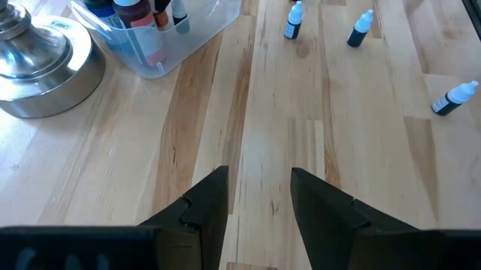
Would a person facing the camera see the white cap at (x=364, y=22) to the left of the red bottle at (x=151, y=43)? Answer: yes
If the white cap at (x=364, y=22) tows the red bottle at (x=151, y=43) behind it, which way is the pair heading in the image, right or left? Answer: right
